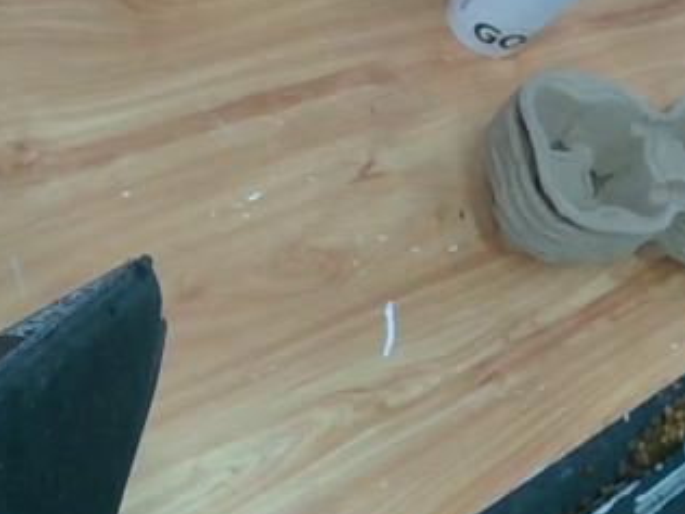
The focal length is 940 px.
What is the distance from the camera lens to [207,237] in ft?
1.715

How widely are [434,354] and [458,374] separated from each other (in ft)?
0.058

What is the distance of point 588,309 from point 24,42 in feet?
1.220

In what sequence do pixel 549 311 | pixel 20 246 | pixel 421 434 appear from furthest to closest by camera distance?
pixel 549 311 → pixel 421 434 → pixel 20 246

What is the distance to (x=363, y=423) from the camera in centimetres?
51.1

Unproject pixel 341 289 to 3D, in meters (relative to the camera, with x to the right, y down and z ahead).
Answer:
(0.001, 0.018, 0.537)

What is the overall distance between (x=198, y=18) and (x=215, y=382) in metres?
0.228

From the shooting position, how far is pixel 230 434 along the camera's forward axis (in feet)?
1.590

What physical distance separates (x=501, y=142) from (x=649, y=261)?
16.2cm

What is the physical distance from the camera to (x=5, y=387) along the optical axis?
0.100 m

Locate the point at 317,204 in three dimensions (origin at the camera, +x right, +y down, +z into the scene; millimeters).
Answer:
(-13, -31, 554)

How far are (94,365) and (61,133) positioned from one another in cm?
41.9

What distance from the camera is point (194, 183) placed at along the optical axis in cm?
53.3

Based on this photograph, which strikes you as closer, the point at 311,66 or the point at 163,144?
the point at 163,144

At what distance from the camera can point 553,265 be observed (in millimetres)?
596

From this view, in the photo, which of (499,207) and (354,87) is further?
(354,87)

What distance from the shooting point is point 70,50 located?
1.767ft

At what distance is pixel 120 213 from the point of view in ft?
1.676

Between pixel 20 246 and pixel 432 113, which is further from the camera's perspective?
pixel 432 113

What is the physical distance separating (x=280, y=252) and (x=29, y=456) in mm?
428

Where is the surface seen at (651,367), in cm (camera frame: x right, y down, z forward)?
(19.8, 7.1, 59.1)

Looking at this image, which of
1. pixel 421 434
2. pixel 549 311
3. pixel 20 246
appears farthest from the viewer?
pixel 549 311

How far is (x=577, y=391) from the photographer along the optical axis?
565mm
